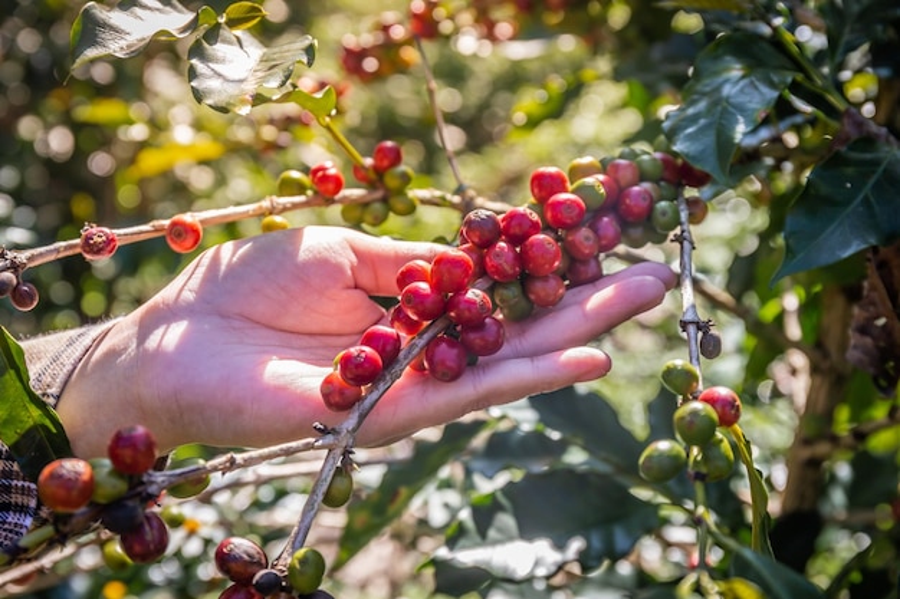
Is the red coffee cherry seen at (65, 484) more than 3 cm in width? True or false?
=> False
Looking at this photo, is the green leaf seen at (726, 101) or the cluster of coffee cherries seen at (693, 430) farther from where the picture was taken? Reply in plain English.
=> The green leaf is the more distant one.
